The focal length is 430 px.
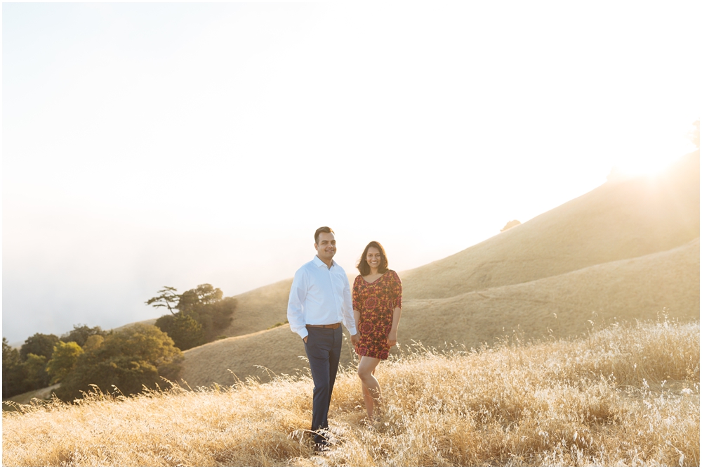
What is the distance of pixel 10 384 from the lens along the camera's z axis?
4056 cm

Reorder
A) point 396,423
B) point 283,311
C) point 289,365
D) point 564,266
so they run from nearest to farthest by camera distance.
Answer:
1. point 396,423
2. point 289,365
3. point 564,266
4. point 283,311

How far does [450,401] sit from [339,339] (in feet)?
4.63

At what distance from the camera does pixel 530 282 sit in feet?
86.9

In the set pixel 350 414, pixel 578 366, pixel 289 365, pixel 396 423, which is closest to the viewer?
pixel 396 423

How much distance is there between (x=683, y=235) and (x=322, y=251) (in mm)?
38056

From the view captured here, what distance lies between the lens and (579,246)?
35.7 metres

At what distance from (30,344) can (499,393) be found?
2276 inches

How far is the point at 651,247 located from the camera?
107 feet

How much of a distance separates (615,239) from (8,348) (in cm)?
6090

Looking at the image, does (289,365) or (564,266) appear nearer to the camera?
(289,365)

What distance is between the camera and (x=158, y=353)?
90.5 feet

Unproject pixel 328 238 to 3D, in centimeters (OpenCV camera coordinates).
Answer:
(-26, 5, 505)

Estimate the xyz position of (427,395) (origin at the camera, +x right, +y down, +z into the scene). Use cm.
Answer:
(91, 193, 511)

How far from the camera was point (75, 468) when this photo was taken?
4.28m

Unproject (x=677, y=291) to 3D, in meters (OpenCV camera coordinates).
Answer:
(15.90, 2.77, 20.81)

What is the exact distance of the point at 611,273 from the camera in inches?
946

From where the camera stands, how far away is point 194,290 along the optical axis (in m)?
48.7

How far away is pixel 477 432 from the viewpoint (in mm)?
4098

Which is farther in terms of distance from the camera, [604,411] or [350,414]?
[350,414]

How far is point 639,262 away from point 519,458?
25.9 m

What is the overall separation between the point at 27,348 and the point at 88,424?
2108 inches

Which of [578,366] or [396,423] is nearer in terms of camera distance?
[396,423]
